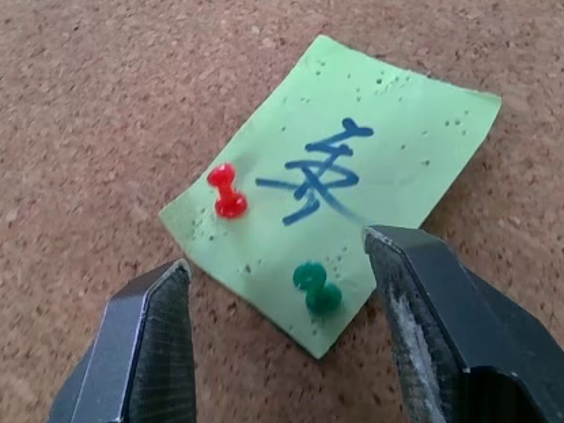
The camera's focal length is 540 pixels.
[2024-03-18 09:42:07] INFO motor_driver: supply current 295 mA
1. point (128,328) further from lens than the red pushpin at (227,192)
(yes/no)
no
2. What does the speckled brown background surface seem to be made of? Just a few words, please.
It looks like cork.
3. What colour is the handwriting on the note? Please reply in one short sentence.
The handwriting is dark blue.
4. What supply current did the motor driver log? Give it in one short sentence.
The logged supply current was 295 mA.
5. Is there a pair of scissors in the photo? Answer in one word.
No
